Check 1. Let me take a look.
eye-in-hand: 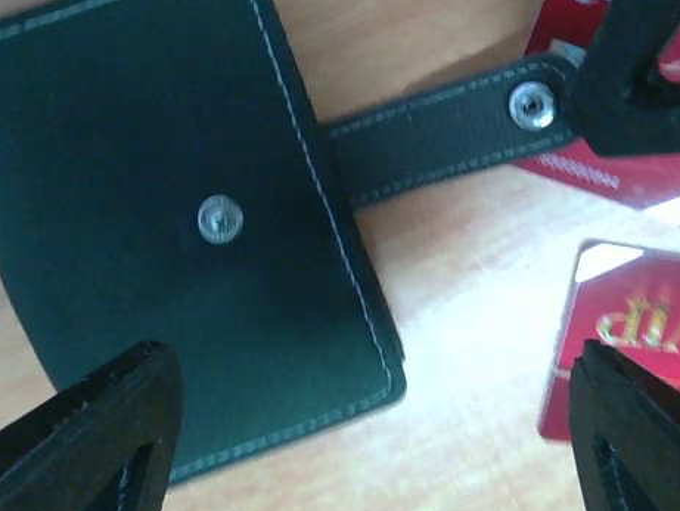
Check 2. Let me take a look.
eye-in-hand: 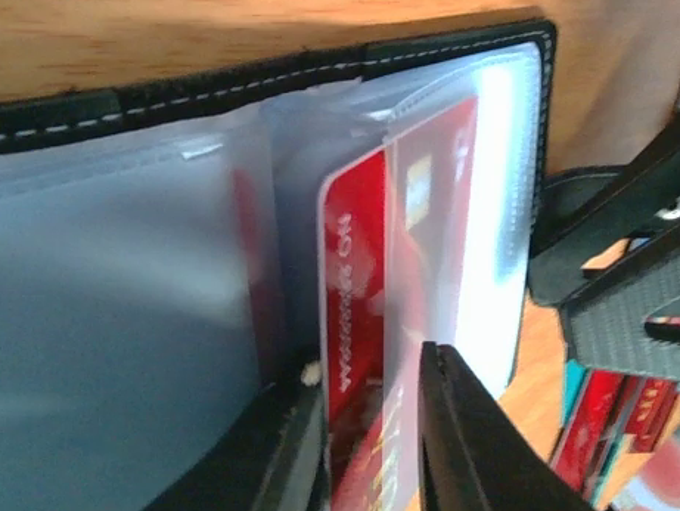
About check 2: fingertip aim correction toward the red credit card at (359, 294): 0.2 centimetres to the left; 1.7 centimetres up
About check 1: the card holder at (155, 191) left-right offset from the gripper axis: 4.5 centimetres to the left
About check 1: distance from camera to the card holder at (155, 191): 11.8 centimetres
